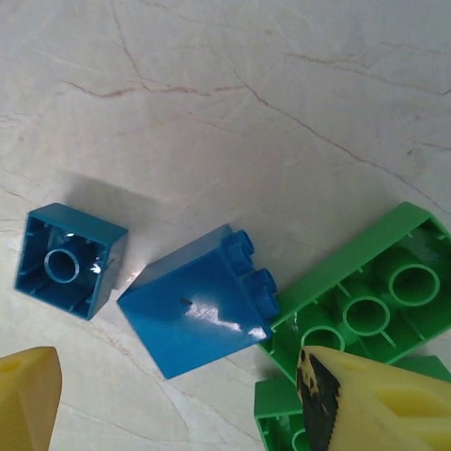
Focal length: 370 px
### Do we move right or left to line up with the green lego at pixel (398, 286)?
right

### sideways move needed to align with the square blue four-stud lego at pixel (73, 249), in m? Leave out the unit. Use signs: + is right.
-0.036

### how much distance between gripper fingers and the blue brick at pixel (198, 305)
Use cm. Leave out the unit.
2.3

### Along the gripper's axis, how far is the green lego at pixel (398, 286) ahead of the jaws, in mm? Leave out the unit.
26

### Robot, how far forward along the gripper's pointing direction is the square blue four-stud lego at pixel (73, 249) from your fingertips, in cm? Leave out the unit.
4.5

